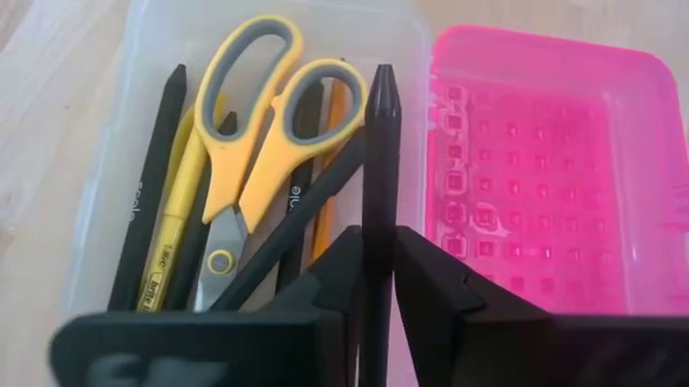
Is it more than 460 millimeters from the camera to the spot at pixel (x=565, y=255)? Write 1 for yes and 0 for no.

0

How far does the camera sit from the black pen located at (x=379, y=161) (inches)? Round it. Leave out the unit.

4

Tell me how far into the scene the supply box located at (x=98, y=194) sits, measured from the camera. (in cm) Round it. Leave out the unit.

16

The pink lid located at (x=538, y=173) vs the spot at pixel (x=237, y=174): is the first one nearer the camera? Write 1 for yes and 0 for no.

0

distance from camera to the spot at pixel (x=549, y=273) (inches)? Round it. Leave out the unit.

7

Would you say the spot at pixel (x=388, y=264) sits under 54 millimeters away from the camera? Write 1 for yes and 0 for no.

0

